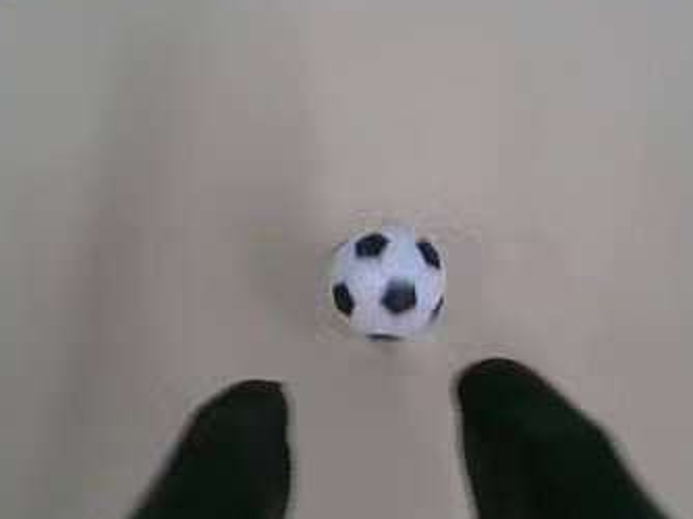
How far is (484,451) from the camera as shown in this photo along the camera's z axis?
0.085m

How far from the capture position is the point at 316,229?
20.6cm

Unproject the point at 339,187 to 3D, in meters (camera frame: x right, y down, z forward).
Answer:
(-0.002, -0.018, 0.217)

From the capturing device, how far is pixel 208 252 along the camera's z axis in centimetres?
20.0

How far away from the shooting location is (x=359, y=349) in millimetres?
177

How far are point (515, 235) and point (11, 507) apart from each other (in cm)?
13.1

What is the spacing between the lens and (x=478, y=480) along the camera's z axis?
0.289ft

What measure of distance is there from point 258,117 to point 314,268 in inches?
2.40

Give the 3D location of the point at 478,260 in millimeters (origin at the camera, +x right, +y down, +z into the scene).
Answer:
(32, 1, 200)

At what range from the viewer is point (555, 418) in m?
0.079

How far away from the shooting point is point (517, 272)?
0.198 meters

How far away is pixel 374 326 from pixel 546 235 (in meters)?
0.056

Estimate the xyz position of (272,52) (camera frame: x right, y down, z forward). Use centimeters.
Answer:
(-2.3, -6.3, 25.7)

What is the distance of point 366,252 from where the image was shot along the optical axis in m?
0.185

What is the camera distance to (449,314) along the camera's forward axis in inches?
7.36
